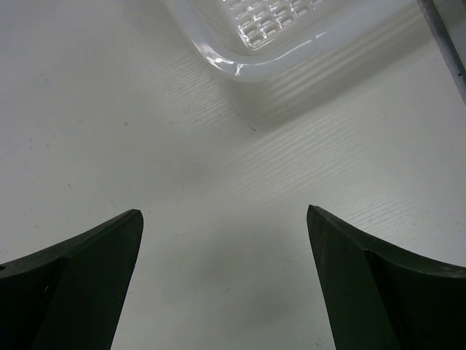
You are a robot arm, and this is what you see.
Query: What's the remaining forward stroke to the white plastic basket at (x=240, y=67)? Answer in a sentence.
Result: Looking down the gripper's axis, the fingertips are behind the white plastic basket at (x=240, y=67) by 2.8 inches.
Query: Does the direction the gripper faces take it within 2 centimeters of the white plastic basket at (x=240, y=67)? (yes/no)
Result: No
